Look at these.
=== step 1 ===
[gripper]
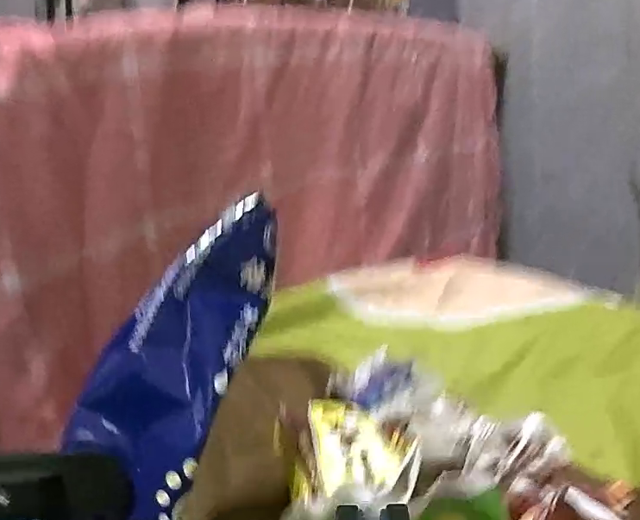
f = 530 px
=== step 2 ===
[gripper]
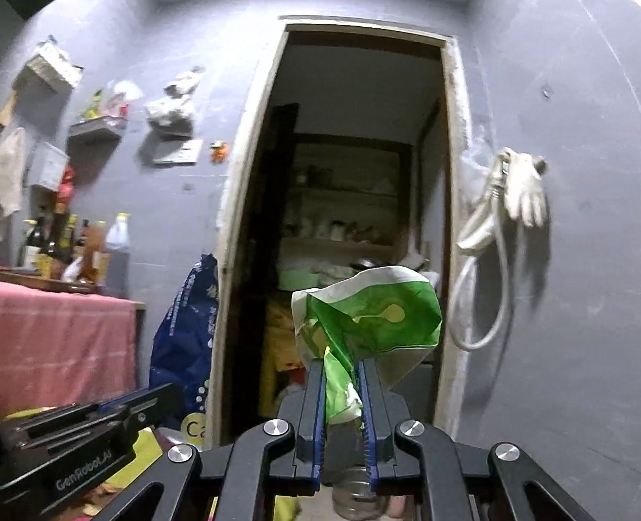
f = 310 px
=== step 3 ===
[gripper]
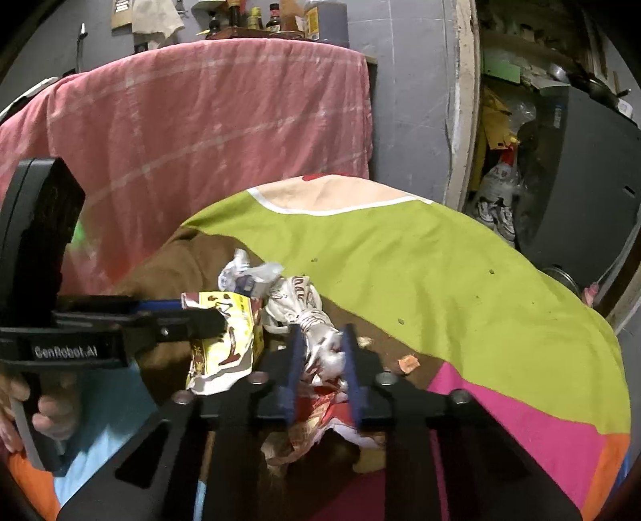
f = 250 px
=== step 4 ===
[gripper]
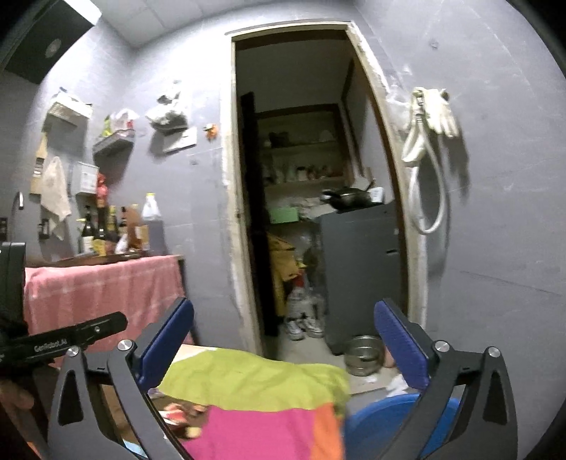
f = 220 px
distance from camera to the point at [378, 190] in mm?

roughly 1377 mm

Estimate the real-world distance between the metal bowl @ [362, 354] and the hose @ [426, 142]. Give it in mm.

roughly 997 mm

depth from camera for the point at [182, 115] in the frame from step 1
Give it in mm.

roughly 342 mm

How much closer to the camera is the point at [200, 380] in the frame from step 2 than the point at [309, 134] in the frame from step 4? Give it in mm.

1884 mm

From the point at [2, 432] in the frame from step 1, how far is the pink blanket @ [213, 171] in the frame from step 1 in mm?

roughly 222 mm

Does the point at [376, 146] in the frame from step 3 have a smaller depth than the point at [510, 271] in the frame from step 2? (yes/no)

yes

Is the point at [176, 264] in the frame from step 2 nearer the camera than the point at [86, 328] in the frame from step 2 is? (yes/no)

no

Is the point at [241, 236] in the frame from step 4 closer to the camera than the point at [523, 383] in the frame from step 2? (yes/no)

no

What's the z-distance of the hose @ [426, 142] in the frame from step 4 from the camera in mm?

roughly 583 mm

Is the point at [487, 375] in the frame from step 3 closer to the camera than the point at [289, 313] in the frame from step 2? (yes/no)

yes

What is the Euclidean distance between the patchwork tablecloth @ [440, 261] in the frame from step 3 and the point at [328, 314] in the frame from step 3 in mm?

roughly 113 mm

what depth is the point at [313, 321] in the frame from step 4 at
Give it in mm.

roughly 1532 mm

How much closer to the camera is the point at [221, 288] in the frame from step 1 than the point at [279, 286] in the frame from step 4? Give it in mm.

1563 mm

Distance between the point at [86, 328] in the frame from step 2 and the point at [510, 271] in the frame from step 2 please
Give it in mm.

roughly 1098 mm

